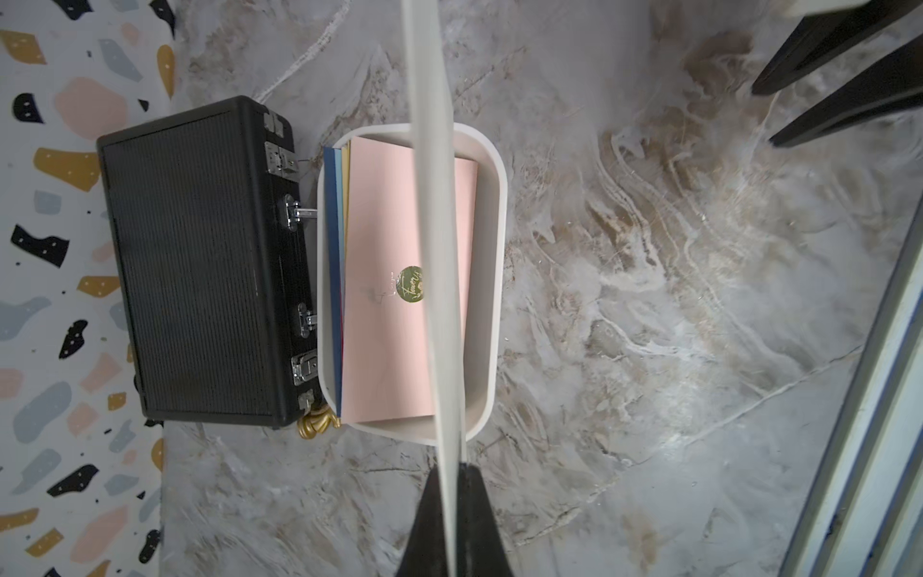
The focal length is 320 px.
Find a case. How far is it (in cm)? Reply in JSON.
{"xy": [200, 259], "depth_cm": 32.4}
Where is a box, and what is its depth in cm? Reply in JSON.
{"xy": [499, 249], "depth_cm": 24.8}
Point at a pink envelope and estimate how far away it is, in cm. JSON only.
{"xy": [389, 349], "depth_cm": 28.4}
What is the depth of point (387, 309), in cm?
28.0
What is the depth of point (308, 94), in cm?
34.6
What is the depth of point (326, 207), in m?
0.279
